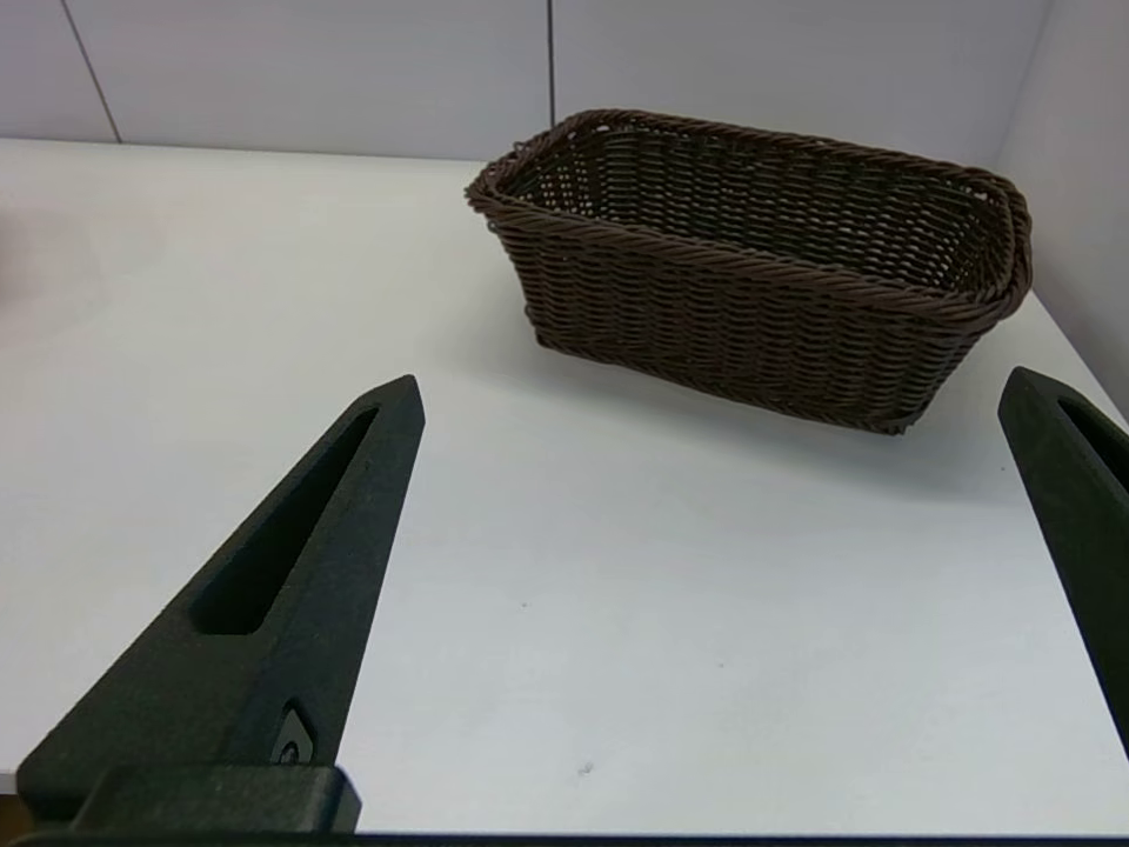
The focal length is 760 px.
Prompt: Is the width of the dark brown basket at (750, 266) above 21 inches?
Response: no

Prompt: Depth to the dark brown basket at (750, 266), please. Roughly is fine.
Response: around 14 inches

